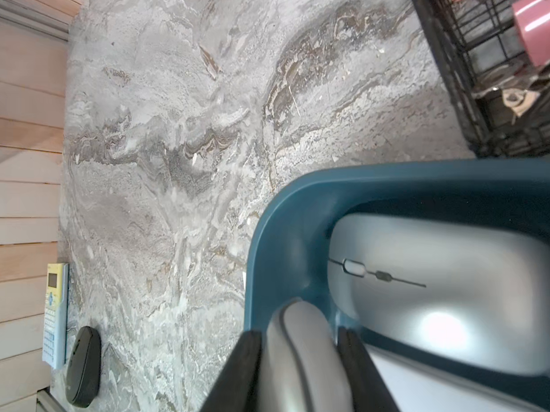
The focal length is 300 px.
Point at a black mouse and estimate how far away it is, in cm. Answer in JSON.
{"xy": [85, 359], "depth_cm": 40.5}
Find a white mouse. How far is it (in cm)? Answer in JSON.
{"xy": [467, 292], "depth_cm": 12.7}
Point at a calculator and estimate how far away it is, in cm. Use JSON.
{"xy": [58, 270], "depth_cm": 52.2}
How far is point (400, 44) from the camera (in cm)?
18.0
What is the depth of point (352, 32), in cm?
20.1
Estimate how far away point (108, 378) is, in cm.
39.8
